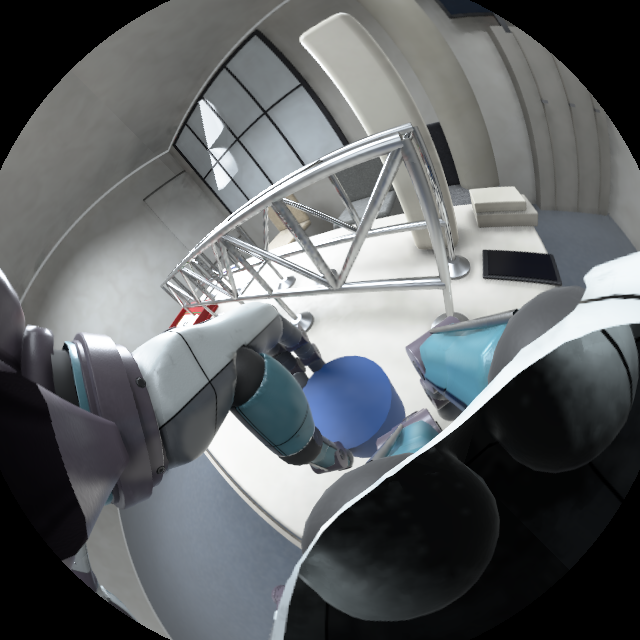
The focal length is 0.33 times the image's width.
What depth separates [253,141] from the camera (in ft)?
6.450

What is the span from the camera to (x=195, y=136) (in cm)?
197.7

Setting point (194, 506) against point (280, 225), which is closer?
point (194, 506)

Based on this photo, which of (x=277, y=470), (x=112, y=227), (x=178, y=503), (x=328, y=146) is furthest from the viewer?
(x=112, y=227)

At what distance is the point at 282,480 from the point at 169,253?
12.226 feet

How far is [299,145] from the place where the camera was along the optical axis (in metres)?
1.886

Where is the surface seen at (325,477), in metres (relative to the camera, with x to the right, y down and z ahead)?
(0.010, 0.298, 0.326)

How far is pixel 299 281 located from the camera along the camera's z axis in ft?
2.774

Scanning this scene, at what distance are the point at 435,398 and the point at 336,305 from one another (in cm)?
54.7

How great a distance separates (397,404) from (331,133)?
2526mm

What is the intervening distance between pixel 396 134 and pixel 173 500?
9.259ft

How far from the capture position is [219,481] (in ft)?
4.016

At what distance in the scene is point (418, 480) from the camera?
14 millimetres

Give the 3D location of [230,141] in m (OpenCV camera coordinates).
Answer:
(-1.232, -2.457, 2.018)

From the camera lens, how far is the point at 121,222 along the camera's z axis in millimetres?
2049

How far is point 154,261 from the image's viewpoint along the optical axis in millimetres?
2612

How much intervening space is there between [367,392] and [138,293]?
367.8cm

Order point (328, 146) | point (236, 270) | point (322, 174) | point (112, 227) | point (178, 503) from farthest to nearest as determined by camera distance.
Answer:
1. point (112, 227)
2. point (328, 146)
3. point (178, 503)
4. point (236, 270)
5. point (322, 174)

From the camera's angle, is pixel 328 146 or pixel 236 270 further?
pixel 328 146

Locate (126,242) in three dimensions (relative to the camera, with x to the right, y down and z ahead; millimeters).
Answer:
(-3016, -1208, 2185)

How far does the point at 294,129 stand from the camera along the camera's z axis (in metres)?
1.712

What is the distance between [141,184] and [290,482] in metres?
4.339

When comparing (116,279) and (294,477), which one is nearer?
(294,477)
